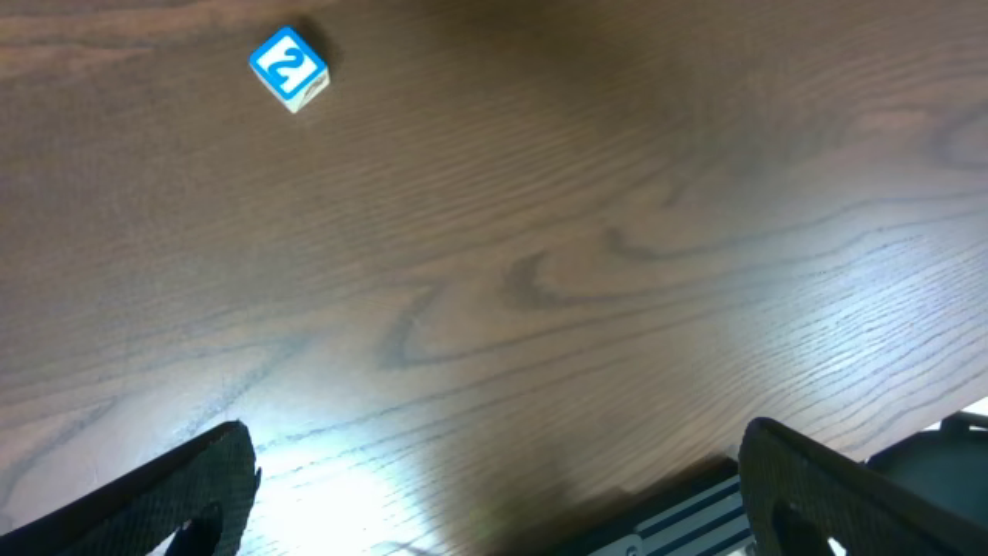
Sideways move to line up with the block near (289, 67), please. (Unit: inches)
From here, 4.3 in to the left.
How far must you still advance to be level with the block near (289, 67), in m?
0.217 m in the pointing direction.
